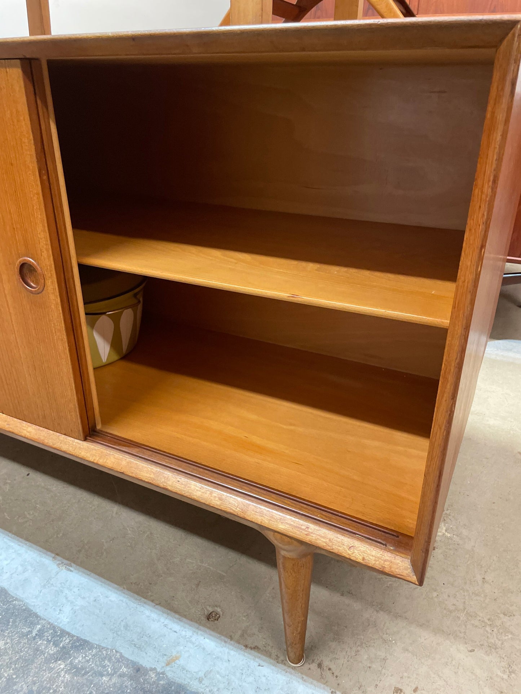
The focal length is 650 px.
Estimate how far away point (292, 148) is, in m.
0.985
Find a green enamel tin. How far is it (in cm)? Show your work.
Location: (111, 312)
Endpoints: (110, 270), (112, 361)
Span in the image = √((112 - 110)² + (361 - 270)²) = 91 px
Actual span ≈ 15.2 cm
Depth = focal length · actual span / span in the image = 650 · 15.2 / 91 = 108.6 cm
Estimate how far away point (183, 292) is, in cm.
119.9
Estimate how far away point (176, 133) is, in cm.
106.6
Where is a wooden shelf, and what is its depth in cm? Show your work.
Location: (279, 255)
Endpoints: (74, 224), (454, 280)
Span in the image = √((454 - 74)² + (280 - 224)²) = 384 px
Actual span ≈ 49.8 cm
Depth = focal length · actual span / span in the image = 650 · 49.8 / 384 = 84.3 cm
